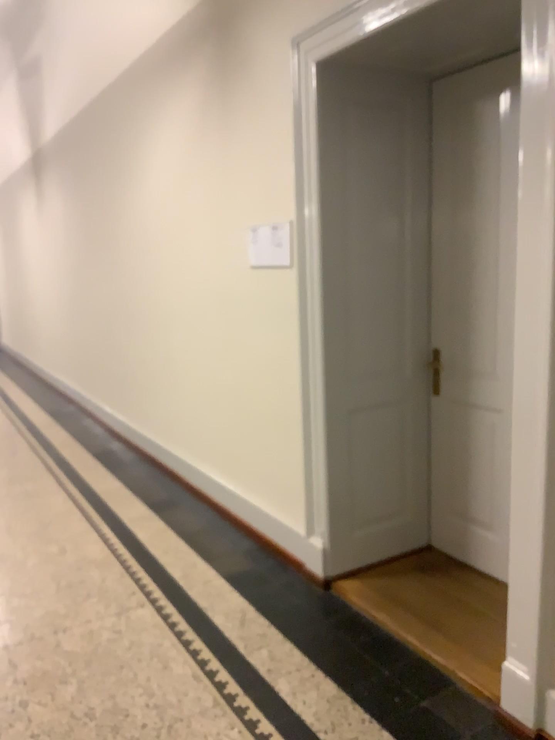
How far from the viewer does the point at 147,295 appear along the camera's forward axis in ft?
16.0

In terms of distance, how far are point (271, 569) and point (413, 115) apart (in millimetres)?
2305

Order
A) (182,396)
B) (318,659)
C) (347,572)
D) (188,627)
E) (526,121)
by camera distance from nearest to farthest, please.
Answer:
(526,121), (318,659), (188,627), (347,572), (182,396)

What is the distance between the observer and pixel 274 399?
328 centimetres

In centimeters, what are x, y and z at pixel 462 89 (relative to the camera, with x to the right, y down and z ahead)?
(82, -121, 277)

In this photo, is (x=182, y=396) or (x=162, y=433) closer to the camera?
(x=182, y=396)

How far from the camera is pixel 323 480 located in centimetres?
290

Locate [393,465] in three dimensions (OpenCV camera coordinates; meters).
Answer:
(0.58, 0.52, 3.12)

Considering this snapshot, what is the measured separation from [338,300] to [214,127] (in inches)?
57.9

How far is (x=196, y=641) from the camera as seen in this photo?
8.50 feet

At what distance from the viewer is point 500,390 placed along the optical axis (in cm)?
274

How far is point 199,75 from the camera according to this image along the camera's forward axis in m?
3.64

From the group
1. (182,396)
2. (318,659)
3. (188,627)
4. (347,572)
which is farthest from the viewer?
(182,396)

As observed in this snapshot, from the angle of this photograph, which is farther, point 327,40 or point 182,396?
point 182,396

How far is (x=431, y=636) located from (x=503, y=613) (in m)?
0.36

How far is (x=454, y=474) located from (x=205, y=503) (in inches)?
68.1

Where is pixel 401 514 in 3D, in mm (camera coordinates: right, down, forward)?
(640, 779, 3193)

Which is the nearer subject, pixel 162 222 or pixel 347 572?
pixel 347 572

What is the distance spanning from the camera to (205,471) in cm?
420

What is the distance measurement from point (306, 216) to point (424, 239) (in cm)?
64

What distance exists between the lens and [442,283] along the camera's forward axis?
3.00 m

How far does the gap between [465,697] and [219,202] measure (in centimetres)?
271

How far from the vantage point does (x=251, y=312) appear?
11.2 feet
